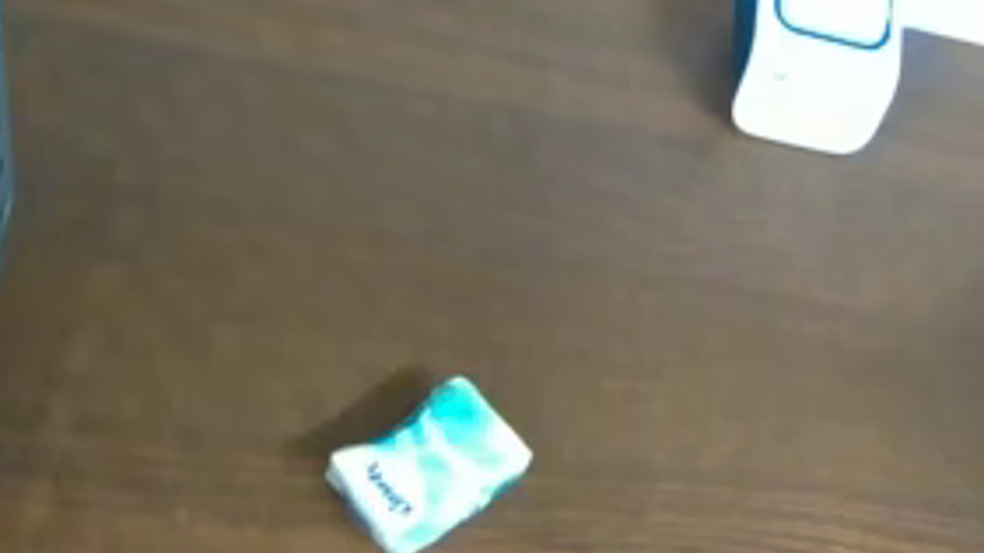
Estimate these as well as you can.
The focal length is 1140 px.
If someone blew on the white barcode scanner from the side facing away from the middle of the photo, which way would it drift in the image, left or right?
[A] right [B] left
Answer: B
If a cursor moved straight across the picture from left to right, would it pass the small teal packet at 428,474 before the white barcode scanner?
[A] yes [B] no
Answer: A
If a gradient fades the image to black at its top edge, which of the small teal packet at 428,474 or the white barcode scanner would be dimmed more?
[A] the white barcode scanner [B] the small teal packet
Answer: A
